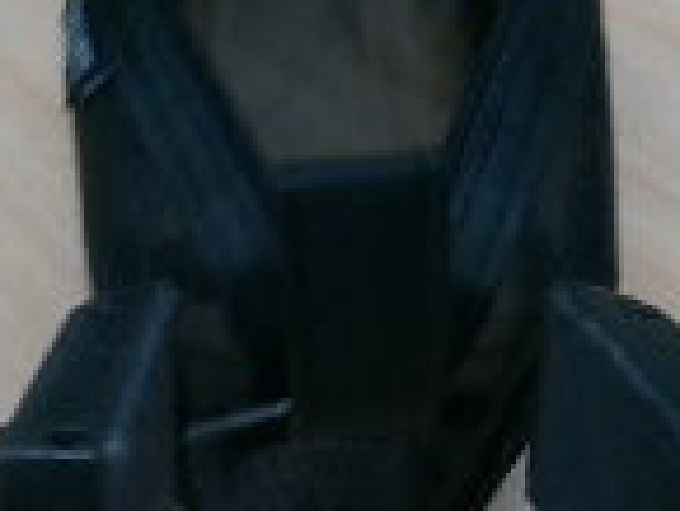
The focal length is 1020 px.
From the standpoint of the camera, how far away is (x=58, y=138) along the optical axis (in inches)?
9.09

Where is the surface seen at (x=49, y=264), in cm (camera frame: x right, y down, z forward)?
(-6.0, 0.2, 20.5)

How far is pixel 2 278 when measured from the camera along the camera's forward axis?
20.1 cm

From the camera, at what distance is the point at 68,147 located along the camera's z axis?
22.9 centimetres

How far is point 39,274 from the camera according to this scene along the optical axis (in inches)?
7.98

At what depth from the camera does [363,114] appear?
0.241 metres

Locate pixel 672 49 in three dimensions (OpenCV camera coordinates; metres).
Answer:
(0.084, -0.052, 0.272)

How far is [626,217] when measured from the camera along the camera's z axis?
0.750 feet

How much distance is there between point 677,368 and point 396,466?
3.05 inches

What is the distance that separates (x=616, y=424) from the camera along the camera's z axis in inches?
3.38

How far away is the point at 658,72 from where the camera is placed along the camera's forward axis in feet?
0.872
